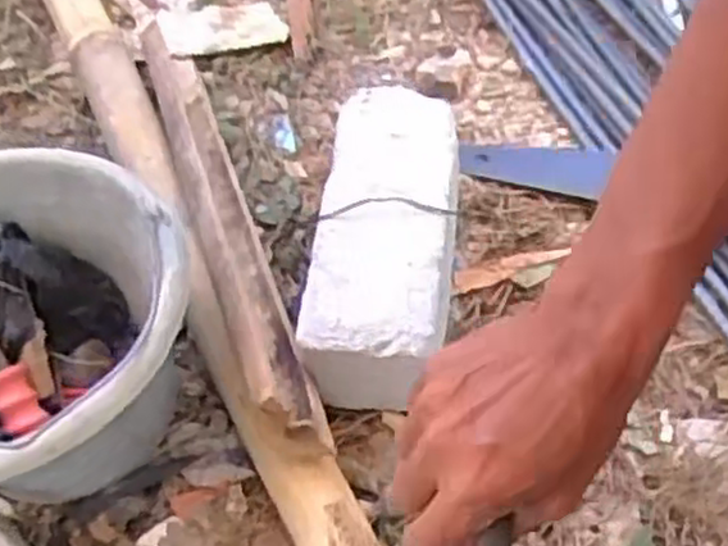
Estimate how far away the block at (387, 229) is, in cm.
72.9
